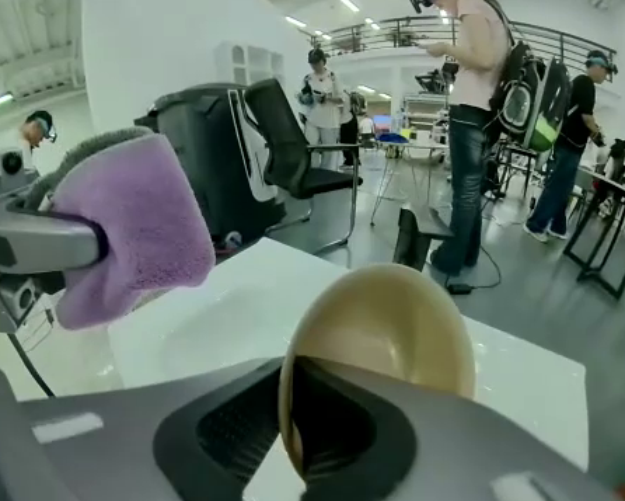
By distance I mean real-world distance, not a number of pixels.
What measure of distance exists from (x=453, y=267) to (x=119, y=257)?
1457 millimetres

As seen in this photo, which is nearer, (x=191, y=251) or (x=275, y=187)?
(x=191, y=251)

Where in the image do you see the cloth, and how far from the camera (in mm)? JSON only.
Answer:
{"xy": [138, 229], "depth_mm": 97}

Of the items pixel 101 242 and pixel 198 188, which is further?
pixel 198 188

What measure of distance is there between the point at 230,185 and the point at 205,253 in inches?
53.24

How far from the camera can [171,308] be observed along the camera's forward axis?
0.359 metres

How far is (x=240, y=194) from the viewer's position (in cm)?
139.0

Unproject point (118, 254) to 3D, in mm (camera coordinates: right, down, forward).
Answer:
(-108, 2, 91)

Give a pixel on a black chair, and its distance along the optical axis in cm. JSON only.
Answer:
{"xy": [299, 155], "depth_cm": 105.9}

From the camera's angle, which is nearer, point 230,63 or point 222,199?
point 222,199

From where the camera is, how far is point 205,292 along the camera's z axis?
15.48 inches

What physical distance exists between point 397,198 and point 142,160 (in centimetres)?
250.8

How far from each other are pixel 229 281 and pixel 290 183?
2.752ft

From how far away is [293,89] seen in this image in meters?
2.905

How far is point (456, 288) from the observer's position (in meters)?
1.027

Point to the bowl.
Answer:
(388, 331)

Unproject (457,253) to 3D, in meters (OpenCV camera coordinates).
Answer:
(0.866, 0.014, 1.151)

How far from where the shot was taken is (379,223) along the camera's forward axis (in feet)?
5.830

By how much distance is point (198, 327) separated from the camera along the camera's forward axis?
332 millimetres

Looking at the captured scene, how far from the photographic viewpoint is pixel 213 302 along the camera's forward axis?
1.237 ft
